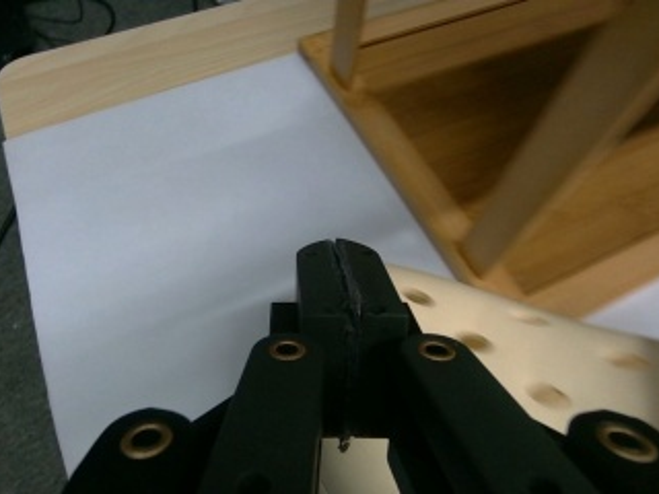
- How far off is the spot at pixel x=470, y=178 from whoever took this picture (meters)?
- 0.249 m
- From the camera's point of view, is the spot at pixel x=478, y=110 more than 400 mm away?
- no
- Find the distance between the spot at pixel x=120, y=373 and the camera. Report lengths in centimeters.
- 18.5 cm
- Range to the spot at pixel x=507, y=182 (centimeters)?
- 17.5 cm
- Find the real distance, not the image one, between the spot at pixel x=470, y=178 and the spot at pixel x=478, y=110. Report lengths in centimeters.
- 5.3 cm
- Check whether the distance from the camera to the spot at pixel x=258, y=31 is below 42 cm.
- yes
